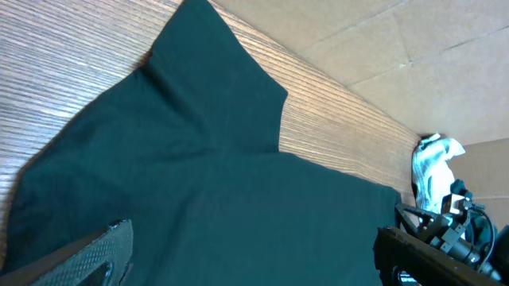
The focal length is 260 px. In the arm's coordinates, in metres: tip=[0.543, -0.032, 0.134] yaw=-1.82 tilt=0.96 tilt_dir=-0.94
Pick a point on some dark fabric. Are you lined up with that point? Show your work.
Dark fabric: at (163, 159)
Spot straight below the gripper: (130, 216)
Error right in the picture ≈ 0.022 m
Error up in the picture ≈ 0.047 m
Picture right, in the arm's axes = (cos(yaw), sin(yaw)) = (cos(-1.82), sin(-1.82)) = (-0.247, -0.969)
Picture up, in the arm's axes = (-sin(yaw), cos(yaw)) = (0.969, -0.247)
Move = error right × picture right + error up × picture up = 0.022 × (-0.247, -0.969) + 0.047 × (0.969, -0.247) = (0.040, -0.033) m
Goal = tip + move = (0.543, -0.032) + (0.040, -0.033) = (0.583, -0.065) m
Distance to move = √(0.040² + (-0.033)²) = 0.052 m
Lined up (within 0.02 m)? 0.052 ≥ 0.02, so no
